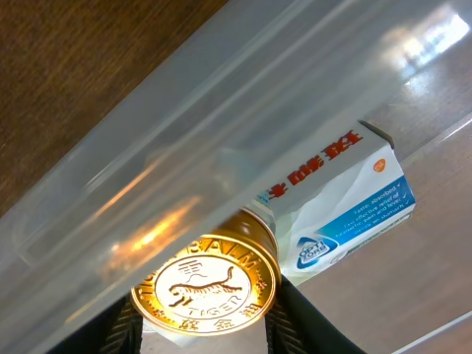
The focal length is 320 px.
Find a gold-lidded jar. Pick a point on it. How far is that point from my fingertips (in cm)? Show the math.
Where the fingertips would meet: pixel (203, 290), depth ≈ 9.5 cm
Gold-lidded jar: pixel (207, 295), depth ≈ 8.4 cm
Ahead = object depth − fingertip depth = 8.4 − 9.5 = -1.1 cm
Right of the fingertips ≈ 0.1 cm
Down from the fingertips ≈ -0.3 cm
Straight-line distance = √(ahead² + right² + down²) = √((-1.1)² + 0.1² + (-0.3)²) = 1.1 cm
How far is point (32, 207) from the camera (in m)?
0.14
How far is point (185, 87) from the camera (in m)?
0.12
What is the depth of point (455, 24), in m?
0.13
